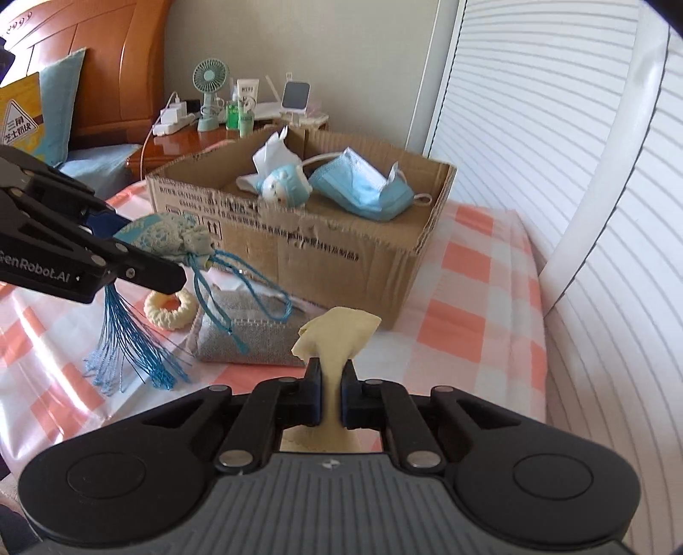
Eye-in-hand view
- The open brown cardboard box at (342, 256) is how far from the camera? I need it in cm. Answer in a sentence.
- The camera is separated from the open brown cardboard box at (342, 256) by 21.6 centimetres.
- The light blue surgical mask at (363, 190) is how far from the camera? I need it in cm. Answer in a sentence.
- The camera is separated from the light blue surgical mask at (363, 190) by 33.4 centimetres.
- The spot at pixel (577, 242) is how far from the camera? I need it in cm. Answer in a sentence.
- The camera is separated from the spot at pixel (577, 242) by 28.6 centimetres.
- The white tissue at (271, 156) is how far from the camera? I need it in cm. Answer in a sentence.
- The camera is separated from the white tissue at (271, 156) by 32.9 centimetres.
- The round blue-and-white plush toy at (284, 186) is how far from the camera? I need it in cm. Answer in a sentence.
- The camera is separated from the round blue-and-white plush toy at (284, 186) by 30.1 centimetres.
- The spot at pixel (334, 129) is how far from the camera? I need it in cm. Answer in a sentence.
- The camera is separated from the spot at pixel (334, 129) by 97.4 centimetres.
